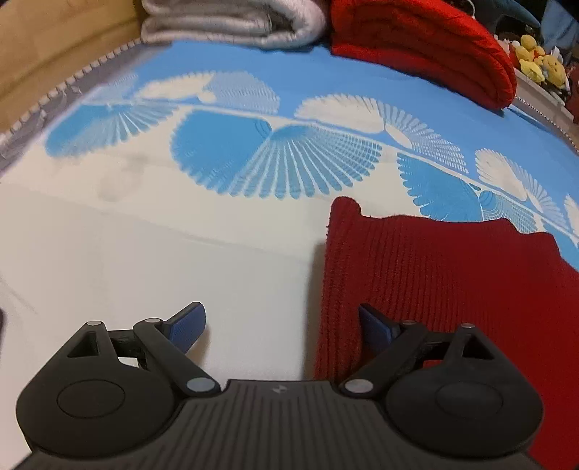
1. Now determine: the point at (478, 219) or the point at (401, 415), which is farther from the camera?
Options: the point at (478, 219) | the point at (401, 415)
the point at (478, 219)
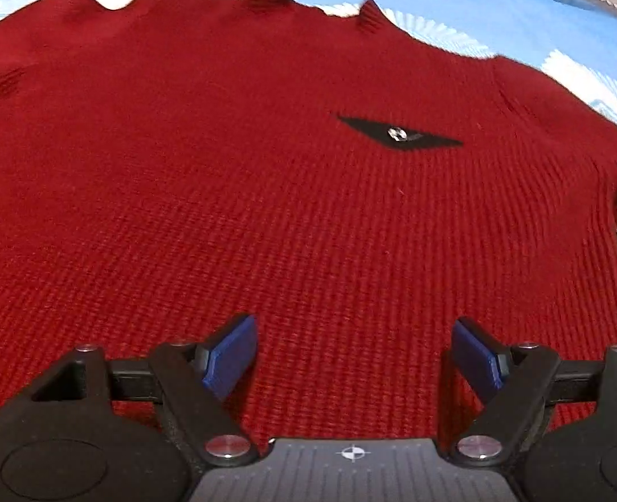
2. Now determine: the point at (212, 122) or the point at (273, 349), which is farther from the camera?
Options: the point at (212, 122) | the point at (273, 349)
the point at (212, 122)
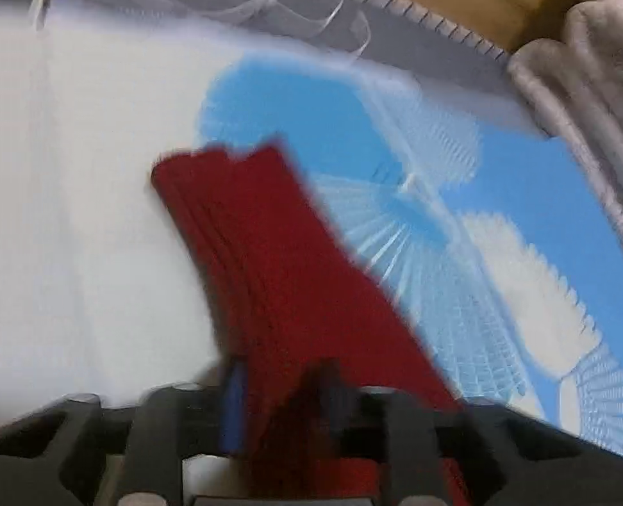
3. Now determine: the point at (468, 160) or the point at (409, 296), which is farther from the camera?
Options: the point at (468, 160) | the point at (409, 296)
the point at (468, 160)
